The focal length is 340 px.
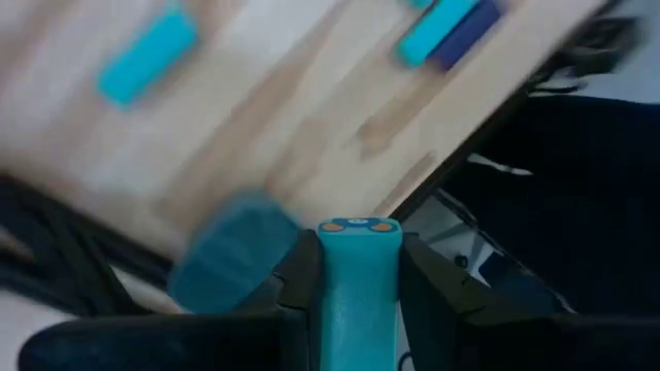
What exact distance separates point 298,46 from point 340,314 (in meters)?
0.224

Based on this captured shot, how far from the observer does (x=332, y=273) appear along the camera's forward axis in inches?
3.66

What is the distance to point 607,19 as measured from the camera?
1.082 feet

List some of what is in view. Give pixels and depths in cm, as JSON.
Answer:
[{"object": "teal bowl", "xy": [232, 257], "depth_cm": 26.7}, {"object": "cyan block", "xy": [357, 283], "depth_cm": 9.3}]

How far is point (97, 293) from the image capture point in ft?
0.710

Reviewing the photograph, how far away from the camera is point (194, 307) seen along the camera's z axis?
0.848 feet

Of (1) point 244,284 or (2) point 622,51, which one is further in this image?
(2) point 622,51

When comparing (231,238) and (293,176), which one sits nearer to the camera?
(231,238)

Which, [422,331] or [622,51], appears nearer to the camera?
[422,331]

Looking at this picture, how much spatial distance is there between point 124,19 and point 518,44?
338 mm

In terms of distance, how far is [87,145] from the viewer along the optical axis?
0.242 metres

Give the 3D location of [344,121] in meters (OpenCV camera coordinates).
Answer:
(0.011, -0.060, 0.298)

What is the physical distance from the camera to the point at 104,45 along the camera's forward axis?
8.75 inches

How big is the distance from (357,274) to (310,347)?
3.0 centimetres

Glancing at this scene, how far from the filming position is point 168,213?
0.282 meters

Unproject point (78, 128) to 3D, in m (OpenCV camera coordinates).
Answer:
(-0.182, -0.043, 0.236)

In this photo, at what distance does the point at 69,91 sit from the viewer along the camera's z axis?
0.226m

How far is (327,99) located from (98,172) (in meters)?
0.188
